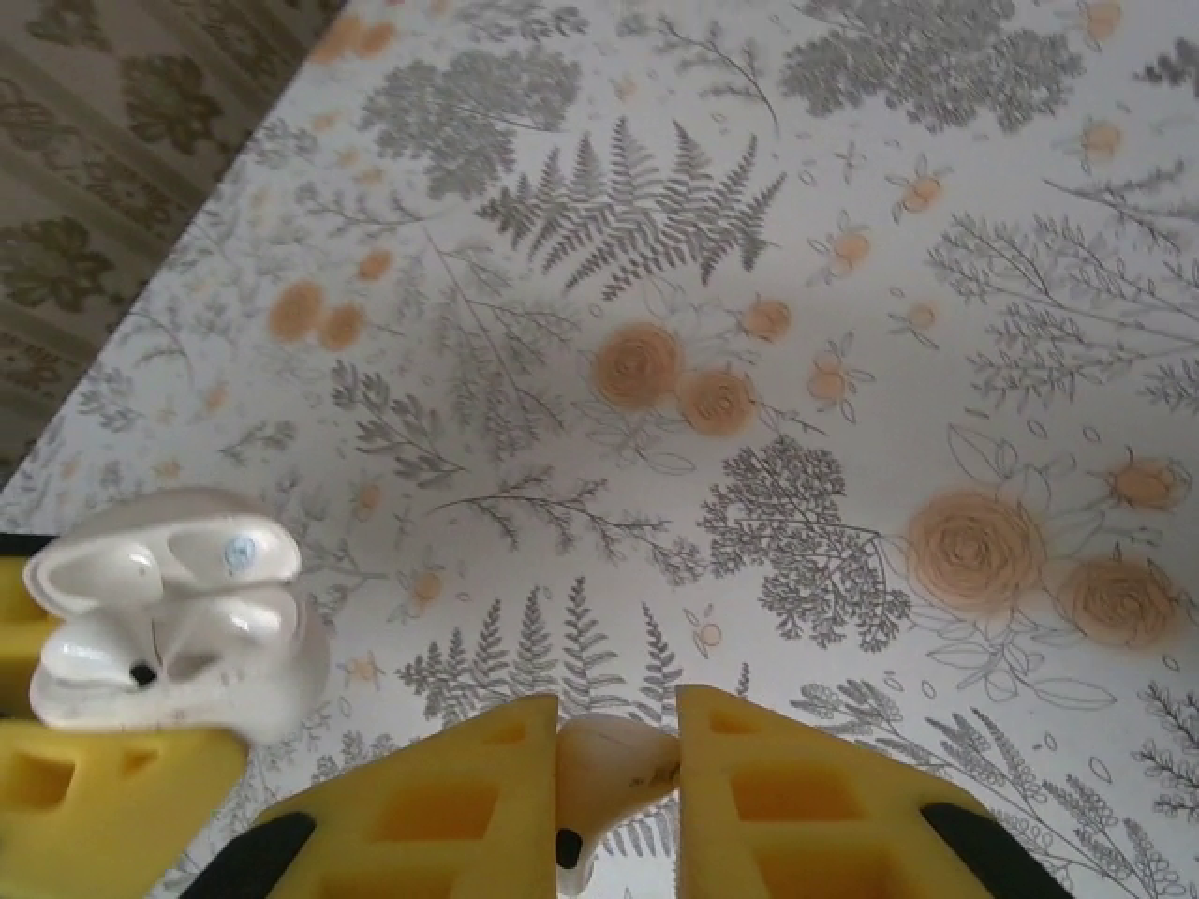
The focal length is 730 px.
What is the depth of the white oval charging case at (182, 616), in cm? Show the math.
True size ≈ 4.8 cm
Edge pixels: (55, 616), (315, 616)
Apparent size = 315 - 55 = 260 px
Depth = focal length · true size / apparent size = 730 · 4.8 / 260 = 13.5 cm
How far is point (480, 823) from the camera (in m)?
0.071
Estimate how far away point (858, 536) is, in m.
0.253
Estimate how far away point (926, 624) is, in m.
0.236
